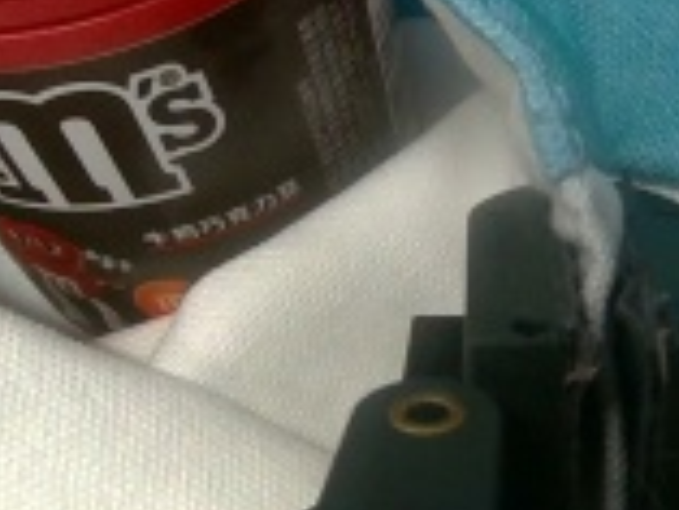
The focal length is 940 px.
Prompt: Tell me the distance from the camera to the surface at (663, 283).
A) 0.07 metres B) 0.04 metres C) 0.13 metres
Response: A

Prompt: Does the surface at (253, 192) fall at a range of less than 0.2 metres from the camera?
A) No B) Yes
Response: B

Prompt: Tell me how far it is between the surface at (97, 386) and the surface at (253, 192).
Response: 0.03 metres

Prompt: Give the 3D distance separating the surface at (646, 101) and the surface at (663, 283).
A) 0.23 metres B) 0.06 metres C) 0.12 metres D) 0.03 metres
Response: D

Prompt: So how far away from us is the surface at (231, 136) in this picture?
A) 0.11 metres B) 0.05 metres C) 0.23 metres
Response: A

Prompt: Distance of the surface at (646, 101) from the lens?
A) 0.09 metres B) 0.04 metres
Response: A

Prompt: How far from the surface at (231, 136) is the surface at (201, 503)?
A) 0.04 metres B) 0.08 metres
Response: A

